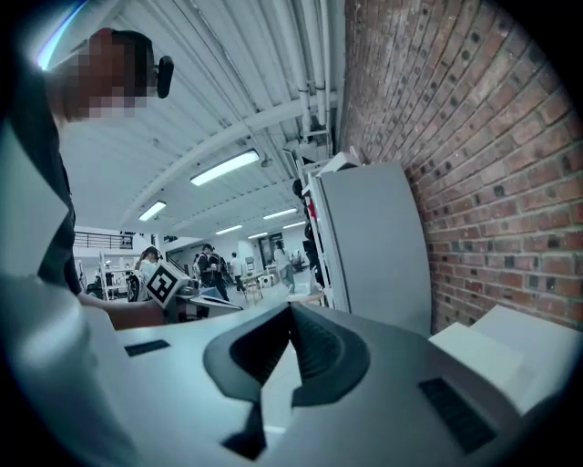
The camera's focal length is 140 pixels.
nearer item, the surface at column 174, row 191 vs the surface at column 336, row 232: The surface at column 336, row 232
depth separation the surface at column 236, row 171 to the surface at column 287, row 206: 1.32 metres
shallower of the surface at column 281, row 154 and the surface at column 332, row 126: The surface at column 332, row 126
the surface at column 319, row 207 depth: 0.69 metres
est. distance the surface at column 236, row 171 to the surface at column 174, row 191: 1.47 metres
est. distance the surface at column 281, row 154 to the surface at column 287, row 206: 1.65 metres
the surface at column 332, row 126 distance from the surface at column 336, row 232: 1.88 metres
